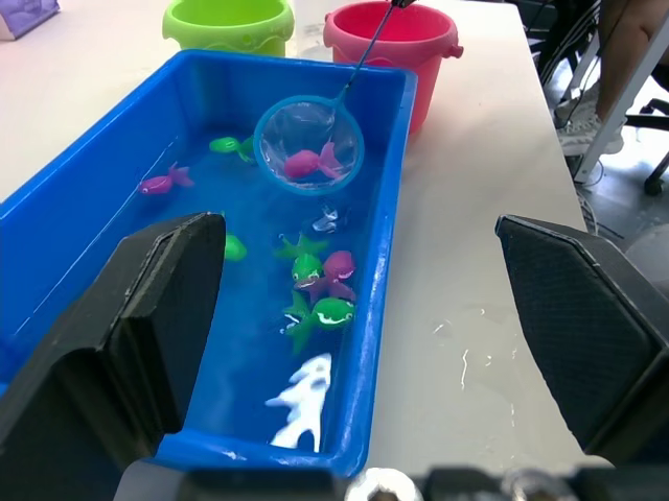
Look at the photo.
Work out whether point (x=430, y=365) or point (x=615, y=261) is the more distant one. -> point (x=430, y=365)
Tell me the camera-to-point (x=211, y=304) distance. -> 3.4 inches
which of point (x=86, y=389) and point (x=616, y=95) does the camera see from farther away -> point (x=616, y=95)
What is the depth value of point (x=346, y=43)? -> 12.5 inches
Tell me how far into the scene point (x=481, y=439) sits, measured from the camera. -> 7.5 inches
